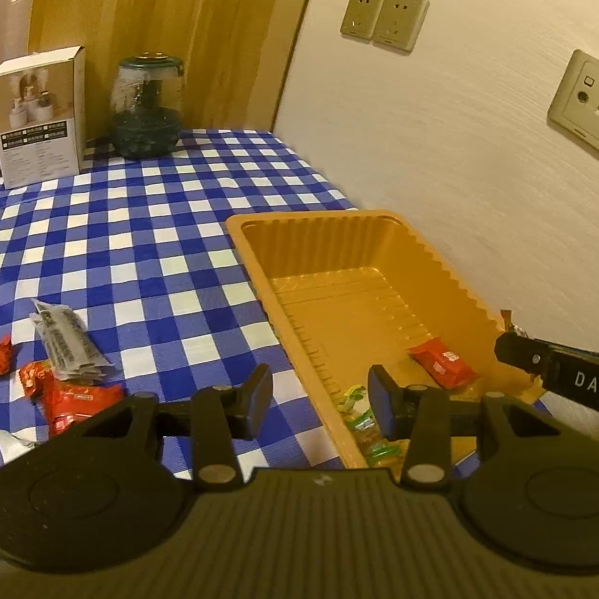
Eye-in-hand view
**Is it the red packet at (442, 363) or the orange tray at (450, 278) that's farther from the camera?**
the orange tray

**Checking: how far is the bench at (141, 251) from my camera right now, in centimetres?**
approximately 35.5 centimetres

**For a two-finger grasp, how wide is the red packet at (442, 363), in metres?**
approximately 0.031 metres

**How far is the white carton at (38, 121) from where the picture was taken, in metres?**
approximately 0.339 metres

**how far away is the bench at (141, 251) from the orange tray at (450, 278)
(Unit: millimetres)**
approximately 334 millimetres

